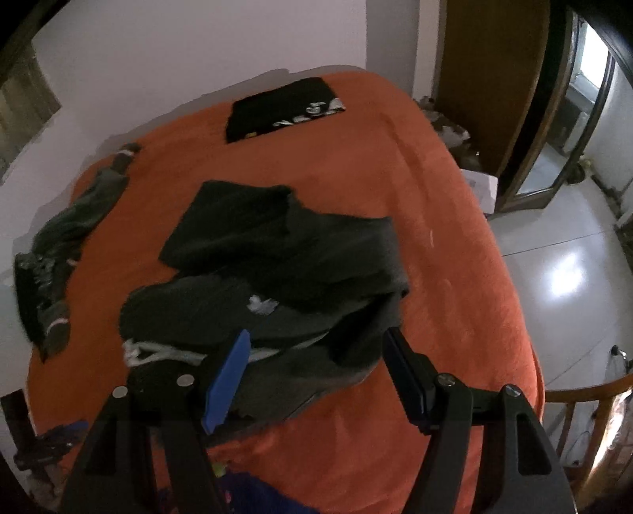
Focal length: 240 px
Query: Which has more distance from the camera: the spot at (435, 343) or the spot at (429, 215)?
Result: The spot at (429, 215).
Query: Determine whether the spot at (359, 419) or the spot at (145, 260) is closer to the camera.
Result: The spot at (359, 419).
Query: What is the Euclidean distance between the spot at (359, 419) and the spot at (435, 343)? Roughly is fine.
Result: Around 152 mm.
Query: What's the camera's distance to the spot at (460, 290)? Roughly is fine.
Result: Around 335 mm.
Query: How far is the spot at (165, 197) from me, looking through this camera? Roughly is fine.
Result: Around 525 mm.
